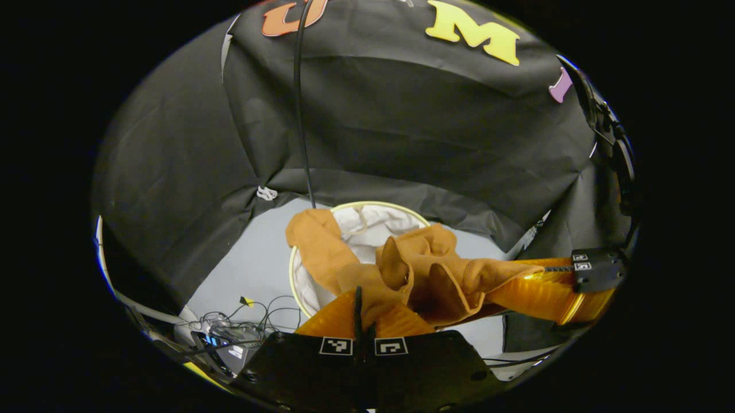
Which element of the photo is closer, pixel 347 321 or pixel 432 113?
pixel 347 321

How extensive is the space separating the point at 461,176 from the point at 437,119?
311 millimetres

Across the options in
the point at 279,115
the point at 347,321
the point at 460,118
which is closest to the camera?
the point at 347,321

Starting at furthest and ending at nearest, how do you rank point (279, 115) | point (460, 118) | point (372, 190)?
point (372, 190) > point (279, 115) > point (460, 118)

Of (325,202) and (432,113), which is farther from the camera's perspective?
(325,202)

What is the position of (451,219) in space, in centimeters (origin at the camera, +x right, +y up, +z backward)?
(42.4, -4.5, -85.8)

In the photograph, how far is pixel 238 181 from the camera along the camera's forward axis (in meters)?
0.768

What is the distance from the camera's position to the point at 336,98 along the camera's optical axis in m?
0.498

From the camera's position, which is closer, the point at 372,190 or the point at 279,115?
the point at 279,115

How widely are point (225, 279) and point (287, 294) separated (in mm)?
359

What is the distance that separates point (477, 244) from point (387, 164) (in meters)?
0.675

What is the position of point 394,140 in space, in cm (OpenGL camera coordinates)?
(9.8, 29.0, -61.3)

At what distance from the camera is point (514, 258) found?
31.07 inches

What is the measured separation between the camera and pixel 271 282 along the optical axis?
0.651 meters

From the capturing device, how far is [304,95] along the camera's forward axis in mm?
490

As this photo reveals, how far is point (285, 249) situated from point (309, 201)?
0.329 metres

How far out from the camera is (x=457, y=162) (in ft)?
2.082

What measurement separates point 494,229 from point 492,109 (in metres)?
0.727

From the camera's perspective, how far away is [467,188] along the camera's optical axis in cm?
73.8

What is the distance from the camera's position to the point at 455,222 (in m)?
0.869

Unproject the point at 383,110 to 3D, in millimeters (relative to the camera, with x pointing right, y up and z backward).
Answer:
(55, 376, -514)

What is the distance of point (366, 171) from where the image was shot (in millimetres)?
766

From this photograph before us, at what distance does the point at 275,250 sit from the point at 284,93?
76.0cm
